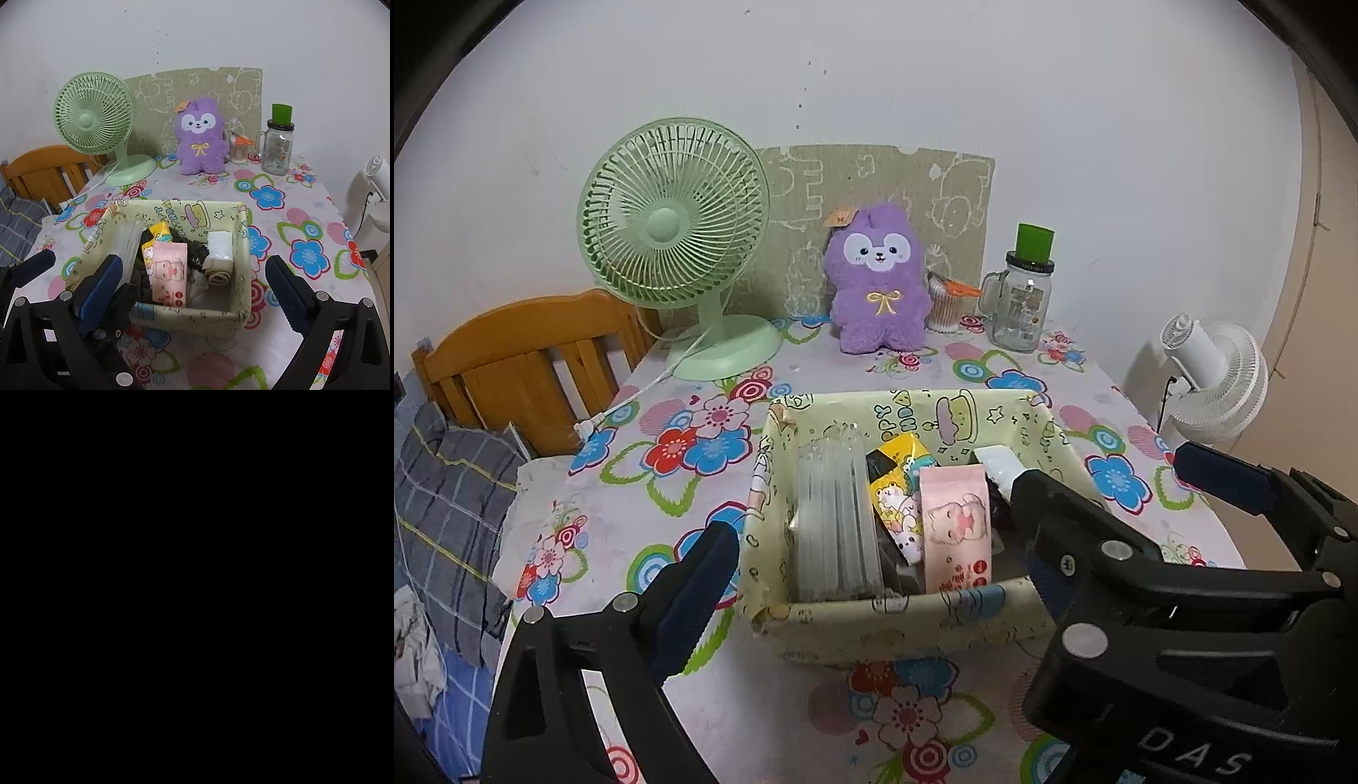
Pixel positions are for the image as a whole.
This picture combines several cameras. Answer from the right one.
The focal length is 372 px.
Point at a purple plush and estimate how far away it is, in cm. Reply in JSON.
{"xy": [879, 284], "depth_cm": 45.5}
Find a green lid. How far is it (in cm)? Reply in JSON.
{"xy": [1035, 244], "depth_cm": 42.8}
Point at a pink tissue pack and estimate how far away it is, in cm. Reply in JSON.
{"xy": [954, 531], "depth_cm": 19.7}
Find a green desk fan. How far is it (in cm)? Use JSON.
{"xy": [671, 228], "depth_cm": 27.9}
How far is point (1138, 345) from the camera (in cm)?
69.5
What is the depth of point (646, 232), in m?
0.271
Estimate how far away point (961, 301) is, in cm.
53.5
